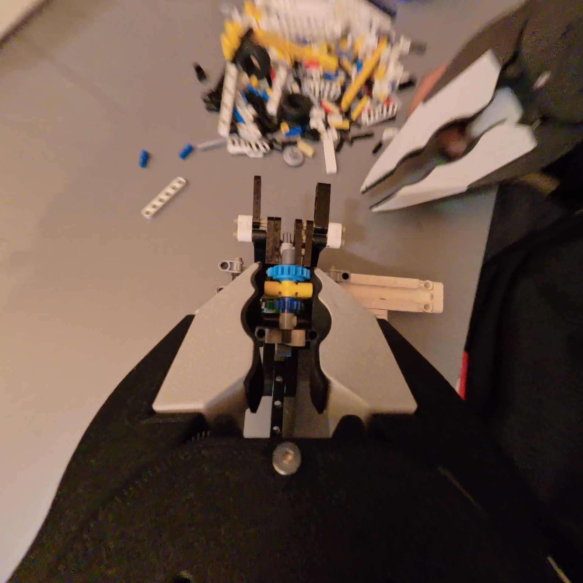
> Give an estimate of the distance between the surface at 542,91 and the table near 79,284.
About 341mm.
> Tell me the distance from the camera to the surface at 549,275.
About 231mm.
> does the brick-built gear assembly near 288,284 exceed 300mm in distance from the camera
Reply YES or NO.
NO.
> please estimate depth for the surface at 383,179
About 188mm.
